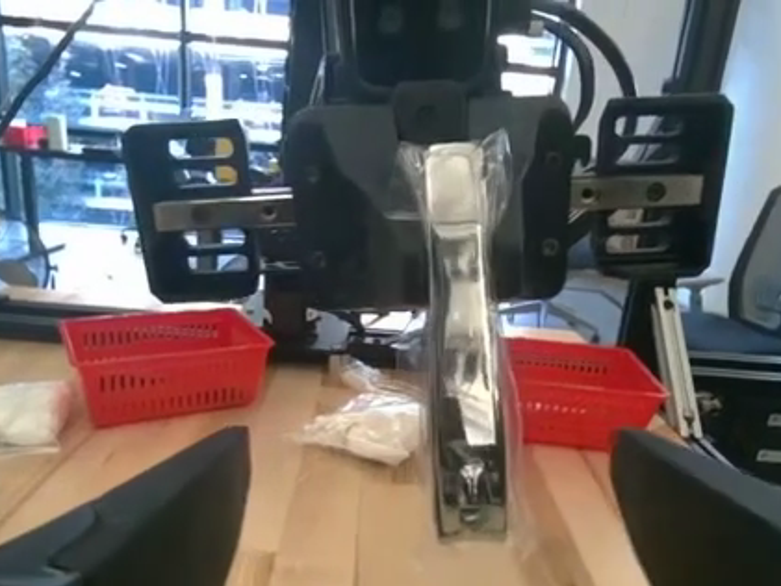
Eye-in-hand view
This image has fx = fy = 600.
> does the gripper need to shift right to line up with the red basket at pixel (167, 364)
nope
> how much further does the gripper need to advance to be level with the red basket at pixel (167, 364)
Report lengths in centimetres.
Looks like 33.0 centimetres.
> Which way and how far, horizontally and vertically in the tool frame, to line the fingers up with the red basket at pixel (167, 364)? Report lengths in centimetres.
It's 18.0 centimetres left and 12.0 centimetres down in the gripper's frame.
